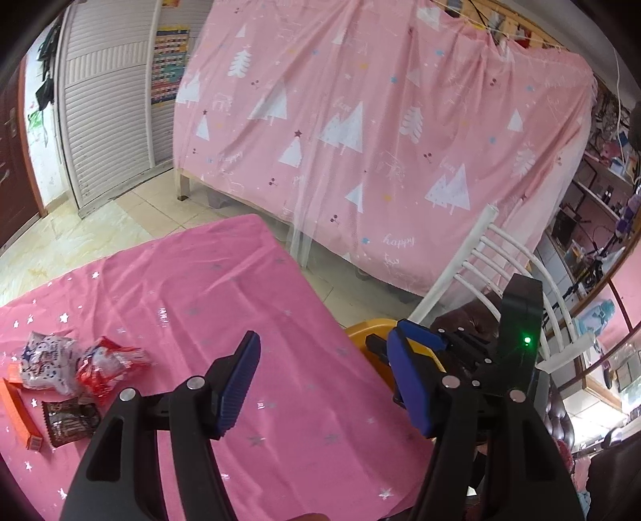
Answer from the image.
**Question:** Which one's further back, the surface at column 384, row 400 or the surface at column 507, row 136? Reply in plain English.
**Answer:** the surface at column 507, row 136

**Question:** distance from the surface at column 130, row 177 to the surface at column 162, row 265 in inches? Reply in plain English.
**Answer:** Straight line: 77.6 inches.

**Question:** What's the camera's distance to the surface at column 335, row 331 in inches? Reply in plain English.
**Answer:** Estimated at 9.8 inches.

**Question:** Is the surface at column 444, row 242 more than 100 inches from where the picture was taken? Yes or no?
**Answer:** No.

